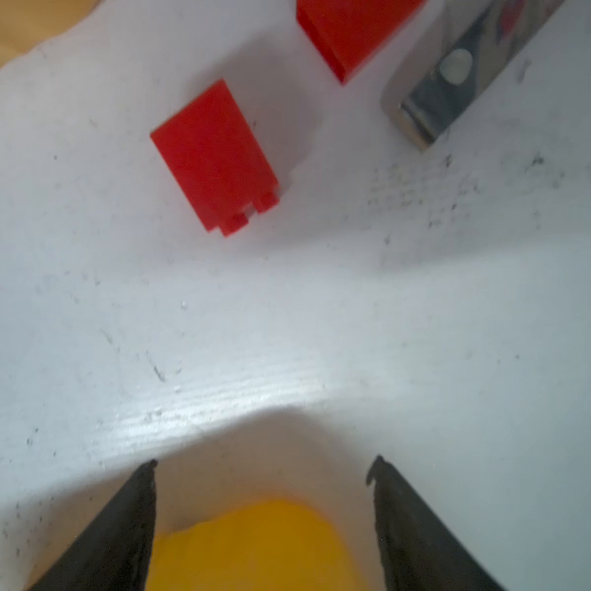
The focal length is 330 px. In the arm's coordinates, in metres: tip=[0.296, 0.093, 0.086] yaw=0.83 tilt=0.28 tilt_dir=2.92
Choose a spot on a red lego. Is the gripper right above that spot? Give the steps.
Red lego: at (207, 144)
Where the gripper would land: (283, 362)
Error right in the picture ≈ -0.026 m
Error up in the picture ≈ 0.091 m
Picture right, in the arm's axes = (cos(yaw), sin(yaw)) = (cos(0.83), sin(0.83)) = (0.675, 0.738)
Picture up, in the arm's axes = (-sin(yaw), cos(yaw)) = (-0.738, 0.675)
Move = error right × picture right + error up × picture up = -0.026 × (0.675, 0.738) + 0.091 × (-0.738, 0.675) = (-0.085, 0.042) m
Target = tip + move = (0.296, 0.093) + (-0.085, 0.042) = (0.211, 0.135) m
Distance to move = √((-0.085)² + 0.042²) = 0.095 m
Lined up (within 0.02 m)? 0.095 ≥ 0.02, so no
